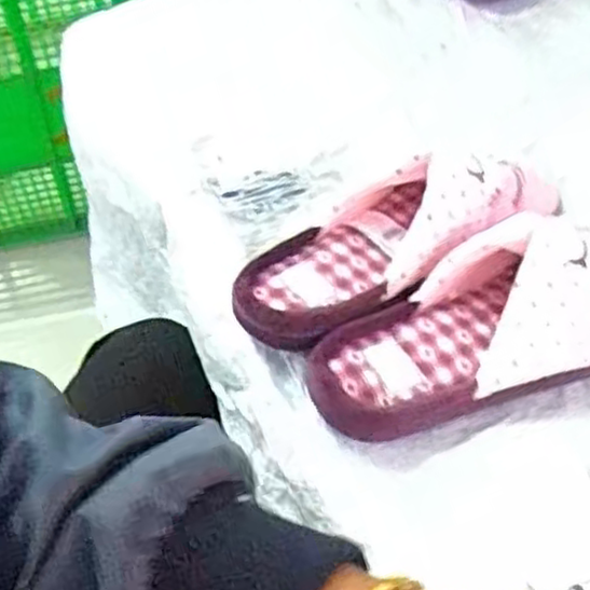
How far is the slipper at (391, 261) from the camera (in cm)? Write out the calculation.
Edge pixels: (238, 323), (526, 164)
True size across the line of sight ≈ 20.8 cm
Apparent size = √((526 - 238)² + (323 - 164)²) = 329 px
Focal length ≈ 770 px
Depth = focal length × true size / apparent size = 770 × 20.8 / 329 = 48.7 cm
